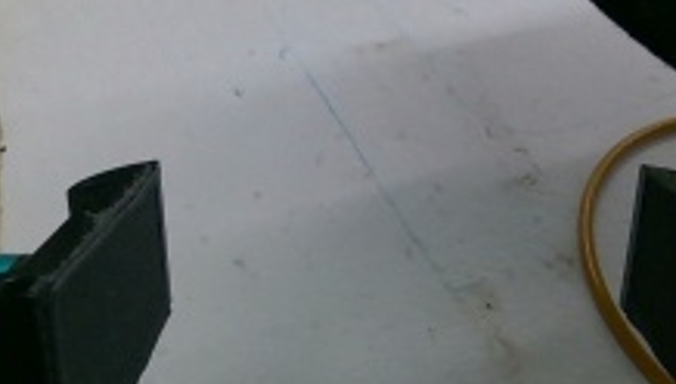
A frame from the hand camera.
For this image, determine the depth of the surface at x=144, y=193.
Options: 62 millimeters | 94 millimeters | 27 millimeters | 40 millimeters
94 millimeters
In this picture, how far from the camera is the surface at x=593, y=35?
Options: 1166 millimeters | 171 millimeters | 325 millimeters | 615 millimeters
325 millimeters
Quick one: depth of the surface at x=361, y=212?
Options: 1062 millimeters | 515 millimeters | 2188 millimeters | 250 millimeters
250 millimeters
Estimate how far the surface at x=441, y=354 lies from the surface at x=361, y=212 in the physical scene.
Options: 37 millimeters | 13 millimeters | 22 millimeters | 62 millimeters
62 millimeters
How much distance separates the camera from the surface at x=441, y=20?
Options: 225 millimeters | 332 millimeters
332 millimeters
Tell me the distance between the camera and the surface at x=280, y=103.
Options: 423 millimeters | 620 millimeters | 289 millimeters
289 millimeters
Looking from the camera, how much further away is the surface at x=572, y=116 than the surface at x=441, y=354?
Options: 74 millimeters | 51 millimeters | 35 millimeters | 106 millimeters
74 millimeters
